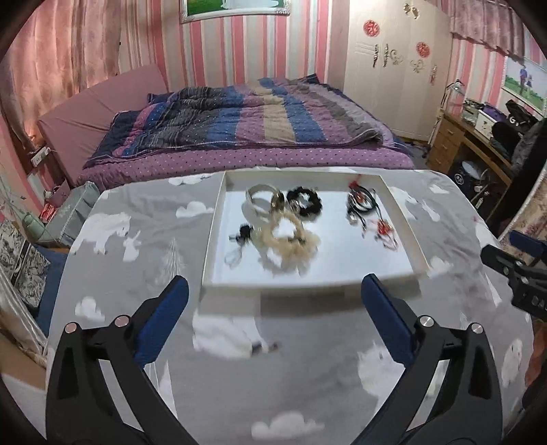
does the pale-strapped watch at x=262, y=202 sit further than 20 cm away from the lens
Write 1 for yes and 0 for no. Answer: 1
Next, the distance between the spot at x=168, y=80 and the black scrunchie at x=304, y=202. [cm] Answer: 291 cm
How far back from the lens is the striped quilt at x=239, y=120? [cm] Answer: 121 cm
Measure the striped quilt at x=239, y=120 to the pale-strapped watch at x=262, y=202, straight line. [cm] Answer: 103 cm
Need to know if the black scrunchie at x=304, y=202 is further from the camera than the cream scrunchie at x=291, y=241. Write 1 for yes and 0 for no. Answer: 1
Of the grey cloth at x=137, y=260 and the spot at x=323, y=212, which lies nearer to the camera? Answer: The grey cloth at x=137, y=260
In terms of distance from the camera, does the spot at x=359, y=73 exceed the small dark corded charm at x=243, y=233? Write 1 for yes and 0 for no. Answer: 1
